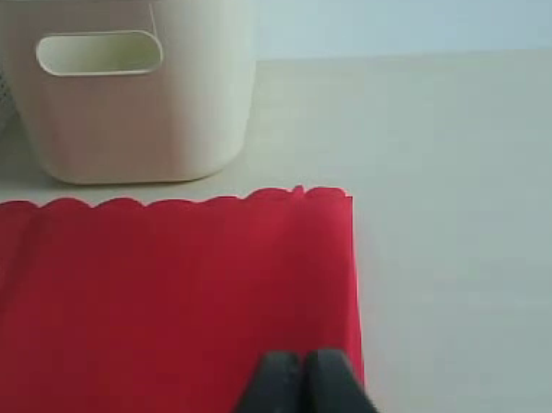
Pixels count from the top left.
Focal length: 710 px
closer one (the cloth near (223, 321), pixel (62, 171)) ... The cloth near (223, 321).
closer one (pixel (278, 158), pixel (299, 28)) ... Pixel (278, 158).
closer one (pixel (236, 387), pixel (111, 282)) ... Pixel (236, 387).
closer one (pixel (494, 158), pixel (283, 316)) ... Pixel (283, 316).
